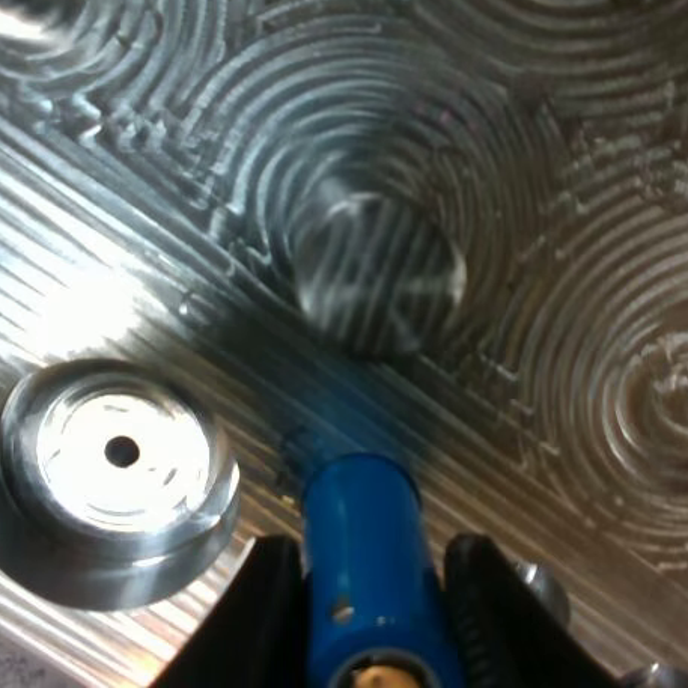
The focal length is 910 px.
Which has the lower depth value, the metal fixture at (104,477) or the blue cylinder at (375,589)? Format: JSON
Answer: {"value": "blue cylinder"}
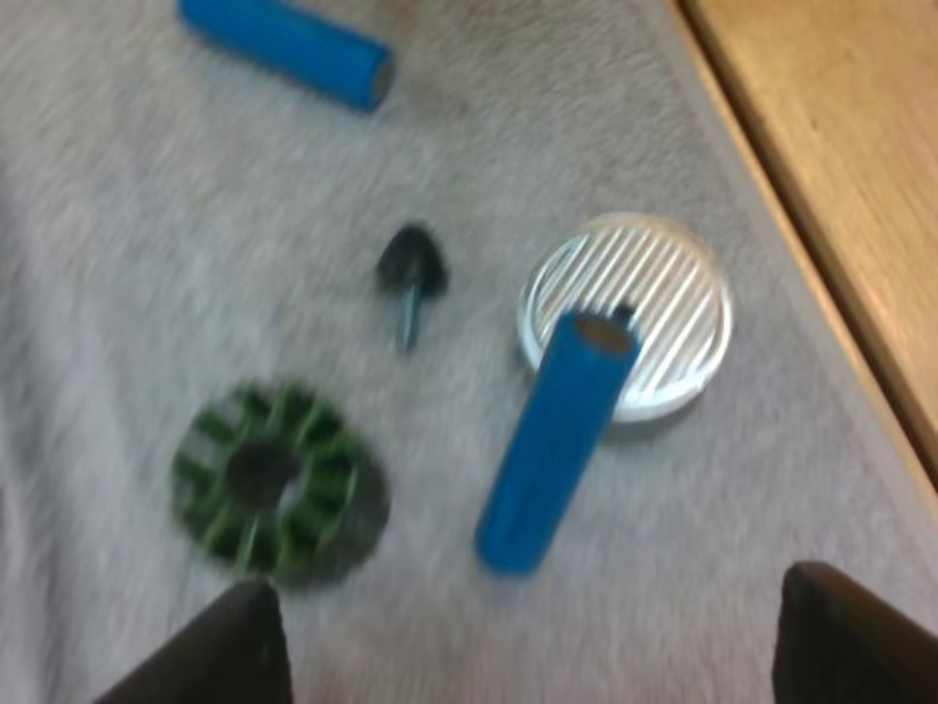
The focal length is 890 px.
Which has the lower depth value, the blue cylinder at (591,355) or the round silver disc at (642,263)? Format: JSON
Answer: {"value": "blue cylinder"}
